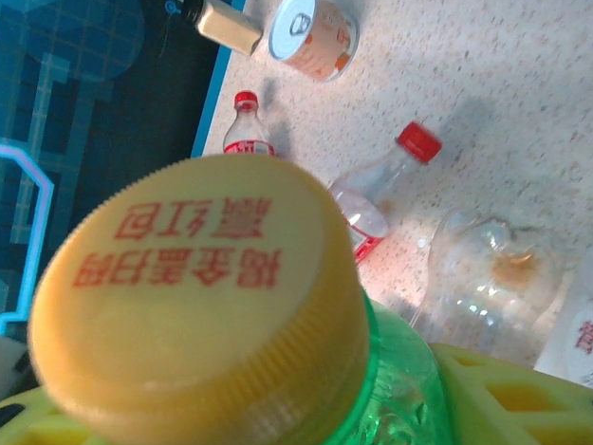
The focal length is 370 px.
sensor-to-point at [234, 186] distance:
0.063m
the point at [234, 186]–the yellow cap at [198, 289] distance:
0.020m
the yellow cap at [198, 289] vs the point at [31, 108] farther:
The point at [31, 108]
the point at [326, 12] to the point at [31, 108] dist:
0.460m
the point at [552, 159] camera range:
0.234m
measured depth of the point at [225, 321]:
0.048m
